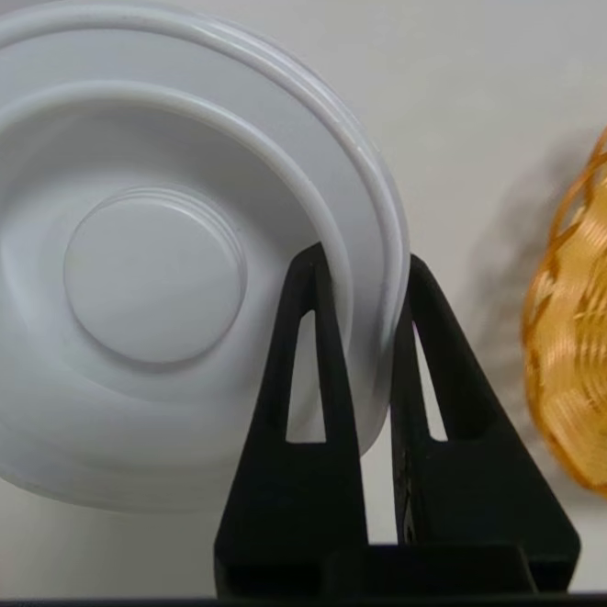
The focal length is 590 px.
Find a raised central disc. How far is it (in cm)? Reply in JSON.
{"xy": [124, 257], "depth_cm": 17.8}
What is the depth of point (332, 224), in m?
0.15
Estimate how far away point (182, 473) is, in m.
0.19
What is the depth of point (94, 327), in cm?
18.3
